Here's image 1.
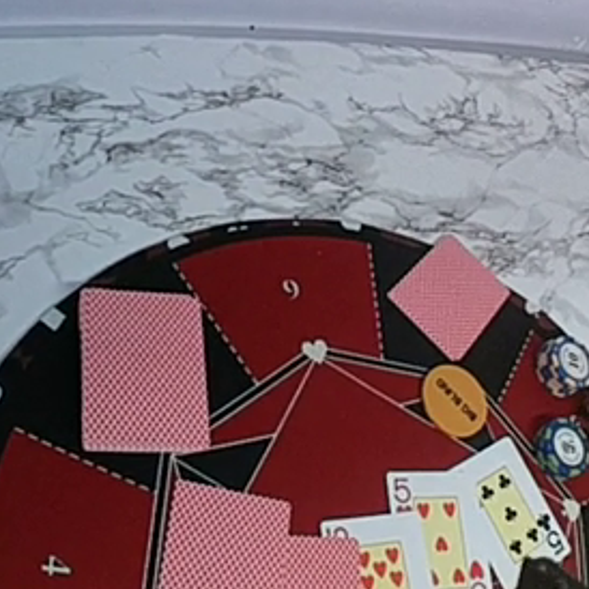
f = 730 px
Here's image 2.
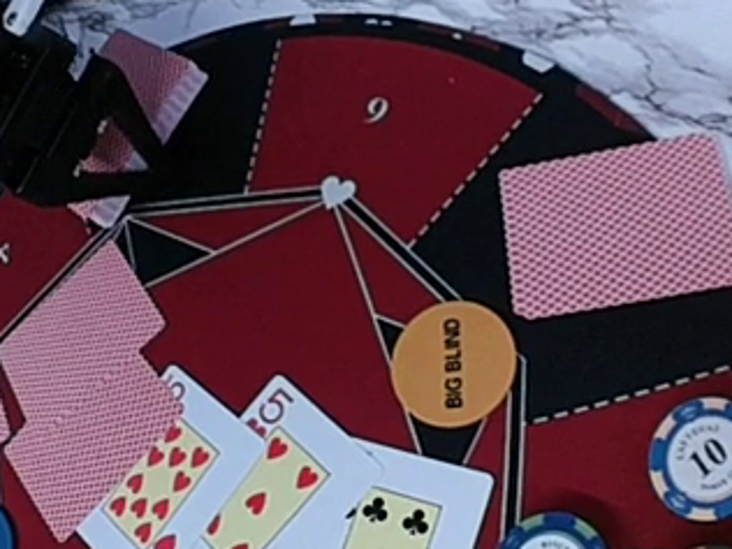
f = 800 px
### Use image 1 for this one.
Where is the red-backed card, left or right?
left

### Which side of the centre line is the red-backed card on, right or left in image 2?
right

